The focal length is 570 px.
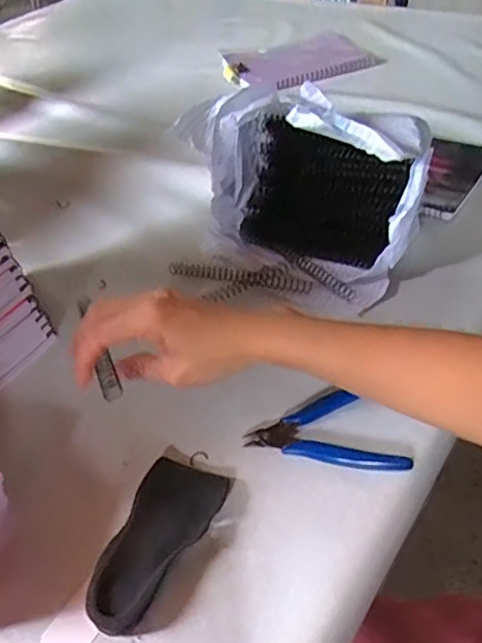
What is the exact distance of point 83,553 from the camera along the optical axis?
38.9cm

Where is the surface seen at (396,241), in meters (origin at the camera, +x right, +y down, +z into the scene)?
(0.142, -0.073, 0.515)

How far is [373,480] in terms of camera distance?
1.311ft

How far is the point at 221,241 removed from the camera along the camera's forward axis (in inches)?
23.38

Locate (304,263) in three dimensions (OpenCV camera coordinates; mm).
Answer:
(64, -58, 565)

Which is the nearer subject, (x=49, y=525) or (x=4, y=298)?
(x=49, y=525)

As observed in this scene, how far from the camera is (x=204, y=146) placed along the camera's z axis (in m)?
0.567

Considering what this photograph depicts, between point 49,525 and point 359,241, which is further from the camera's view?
point 359,241

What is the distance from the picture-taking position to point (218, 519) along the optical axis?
398mm

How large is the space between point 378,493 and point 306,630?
103 millimetres

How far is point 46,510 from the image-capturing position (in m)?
0.419

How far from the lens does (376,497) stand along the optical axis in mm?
390

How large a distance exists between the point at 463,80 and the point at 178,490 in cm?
77.2

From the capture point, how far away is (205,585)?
366 millimetres

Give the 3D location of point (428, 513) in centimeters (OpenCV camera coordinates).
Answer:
(39.1, 40.0, 116.5)

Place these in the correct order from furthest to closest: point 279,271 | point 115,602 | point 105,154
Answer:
point 105,154 → point 279,271 → point 115,602

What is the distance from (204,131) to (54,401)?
0.960ft

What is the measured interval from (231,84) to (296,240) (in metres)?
0.441

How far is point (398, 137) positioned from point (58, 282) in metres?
0.371

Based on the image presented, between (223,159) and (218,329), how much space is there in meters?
0.259

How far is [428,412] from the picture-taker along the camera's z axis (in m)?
0.371

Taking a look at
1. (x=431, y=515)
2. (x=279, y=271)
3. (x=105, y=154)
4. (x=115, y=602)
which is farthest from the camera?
(x=431, y=515)

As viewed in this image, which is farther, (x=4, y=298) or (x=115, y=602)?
(x=4, y=298)
